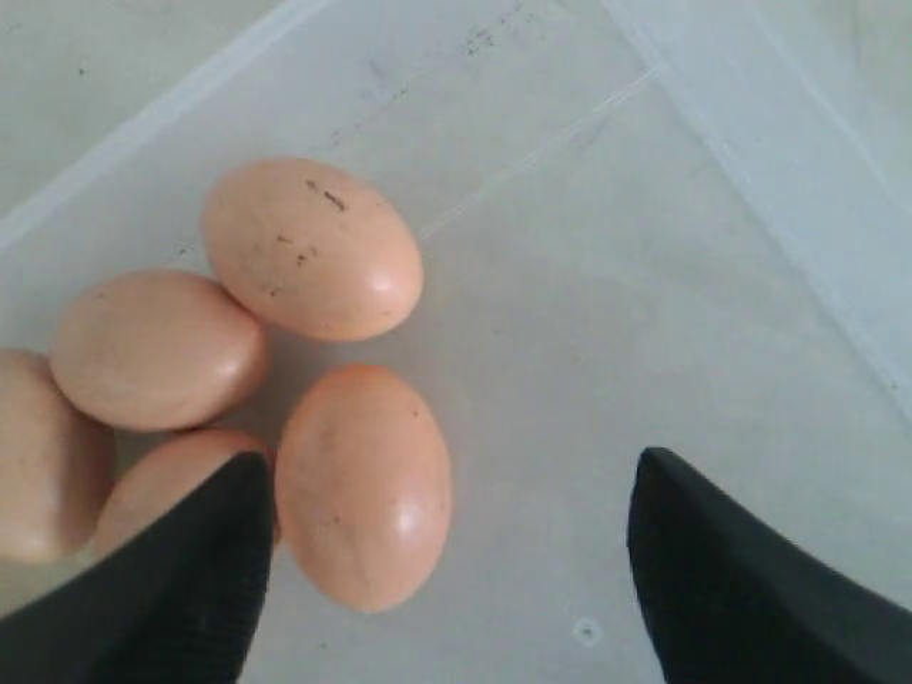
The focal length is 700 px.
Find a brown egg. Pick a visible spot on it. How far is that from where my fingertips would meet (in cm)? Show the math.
Where the fingertips would meet: pixel (450, 499), depth ≈ 12.0 cm
Brown egg: pixel (308, 245), depth ≈ 15.6 cm
Ahead = object depth − fingertip depth = 15.6 − 12.0 = 3.6 cm
Right of the fingertips ≈ -3.2 cm
Down from the fingertips ≈ -4.7 cm
Distance = √(ahead² + right² + down²) = √(3.6² + (-3.2)² + (-4.7)²) = 6.7 cm
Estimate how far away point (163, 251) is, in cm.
21.3
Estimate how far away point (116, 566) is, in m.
0.082
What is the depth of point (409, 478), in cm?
15.1
